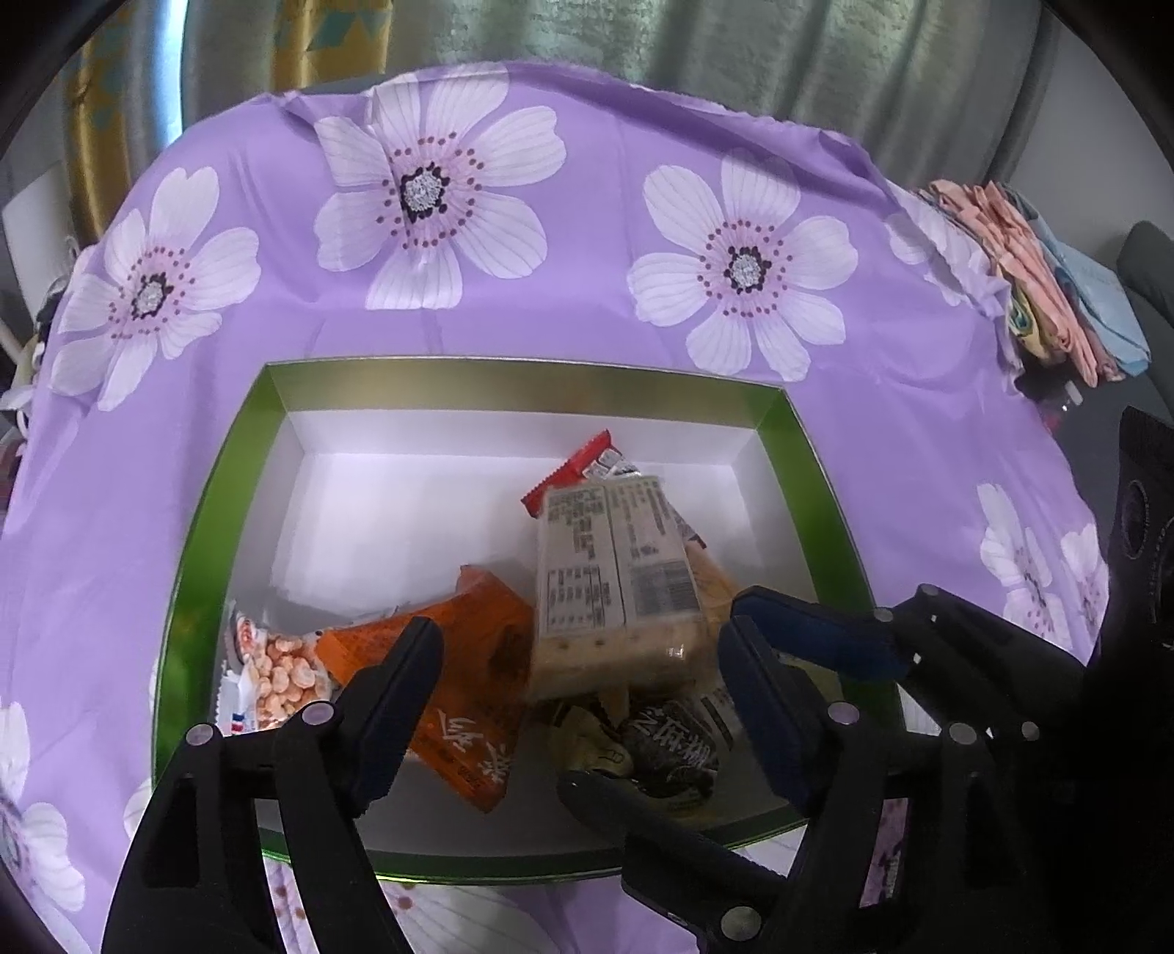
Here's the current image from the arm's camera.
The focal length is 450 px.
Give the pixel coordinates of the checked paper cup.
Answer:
This image doesn't seem to have a checked paper cup in it.
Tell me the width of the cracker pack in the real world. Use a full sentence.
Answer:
Measured across, the cracker pack comes to 53 millimeters.
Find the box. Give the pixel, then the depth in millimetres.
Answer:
(513, 384), 207 millimeters
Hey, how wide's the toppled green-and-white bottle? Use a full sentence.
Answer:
The camera can't see the toppled green-and-white bottle from here.
